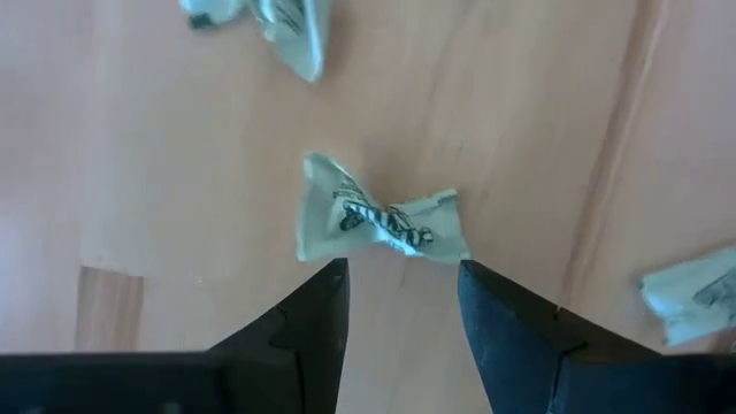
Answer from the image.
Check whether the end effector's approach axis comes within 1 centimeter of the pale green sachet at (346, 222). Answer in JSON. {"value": false}
